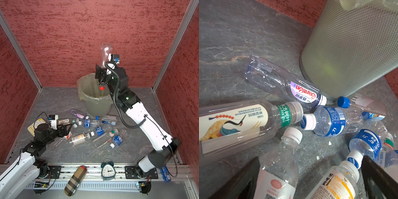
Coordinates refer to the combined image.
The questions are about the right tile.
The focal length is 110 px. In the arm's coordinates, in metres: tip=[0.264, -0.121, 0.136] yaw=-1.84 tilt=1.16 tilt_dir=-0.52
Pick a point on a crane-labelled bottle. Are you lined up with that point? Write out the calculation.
Crane-labelled bottle: pixel (229, 123)
Going straight down, the gripper lands at: (283, 171)
Gap right in the image ≈ -0.073 m
Gap up in the image ≈ 0.043 m
Image right, in the arm's axes = (cos(yaw), sin(yaw)) = (cos(-1.84), sin(-1.84)) = (-0.266, -0.964)
Image up, in the arm's axes = (-sin(yaw), cos(yaw)) = (0.964, -0.266)
Move = gap right × image right + gap up × image up = -0.073 × (-0.266, -0.964) + 0.043 × (0.964, -0.266) = (0.061, 0.059) m
Goal = tip + move = (0.264, -0.121) + (0.061, 0.059) = (0.325, -0.062) m
Length of the move = √(0.061² + 0.059²) = 0.085 m
Lined up (within 0.02 m)? 0.085 ≥ 0.02, so no
